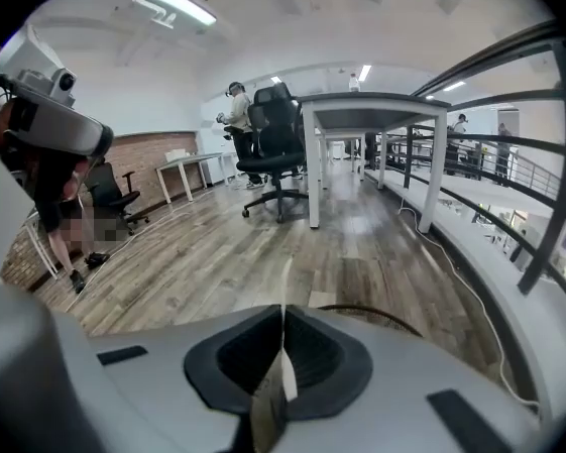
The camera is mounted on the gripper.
Is pixel (203,238) nearer to the point the photo was taken from than the red-brown brick wall @ (155,144)? Yes.
Tell me how far into the scene pixel (189,302) sits, measured from the camera. Answer in centimeters. 54.0 cm.
Looking at this photo, what's the depth of pixel (260,294) (centimeters)? 56.1 cm.
Estimate depth: pixel (167,312). Answer in centimeters. 48.9 cm.
distance from camera to pixel (231,187) (centimeters)? 309.3 cm.
